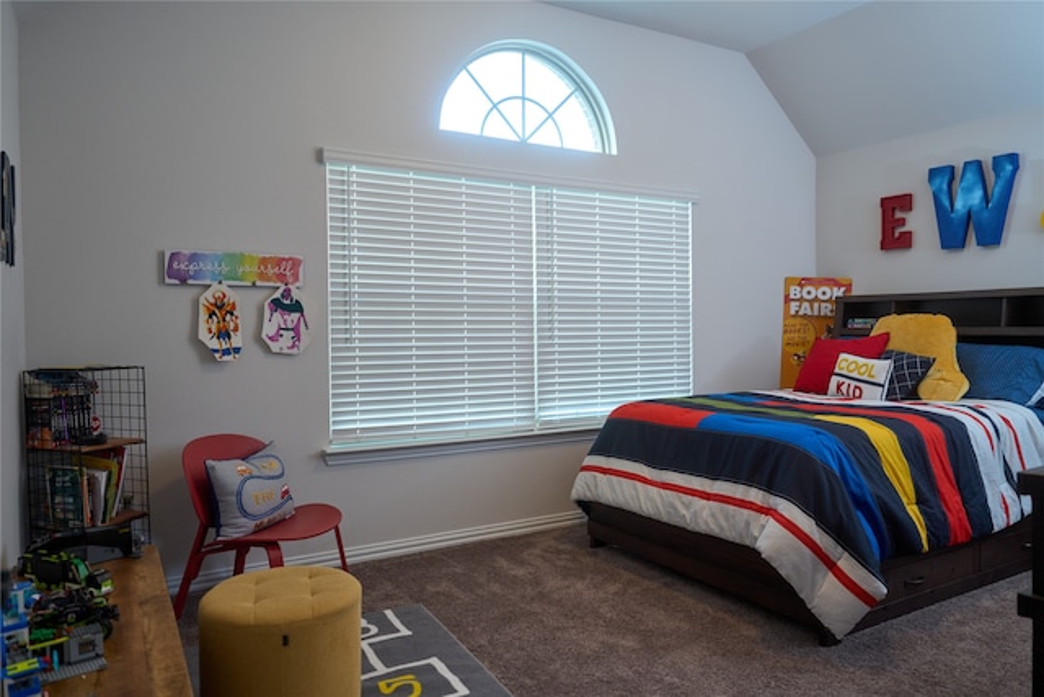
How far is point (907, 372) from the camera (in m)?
3.73
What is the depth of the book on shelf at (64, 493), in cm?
251.4
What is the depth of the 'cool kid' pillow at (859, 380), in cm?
377.7
